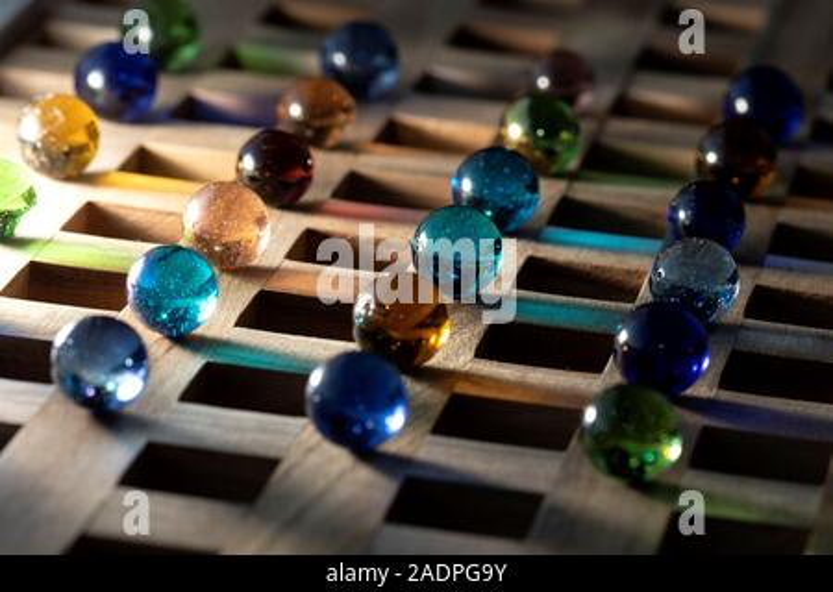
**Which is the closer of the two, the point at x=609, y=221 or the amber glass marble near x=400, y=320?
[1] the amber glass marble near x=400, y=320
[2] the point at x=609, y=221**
1

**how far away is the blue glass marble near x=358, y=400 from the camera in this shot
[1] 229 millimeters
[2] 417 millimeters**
2

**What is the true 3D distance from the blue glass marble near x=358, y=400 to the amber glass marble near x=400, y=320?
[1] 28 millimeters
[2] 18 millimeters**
1

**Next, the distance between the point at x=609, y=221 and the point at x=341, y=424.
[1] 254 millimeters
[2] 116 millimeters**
2

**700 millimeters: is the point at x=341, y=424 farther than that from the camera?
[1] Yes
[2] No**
2

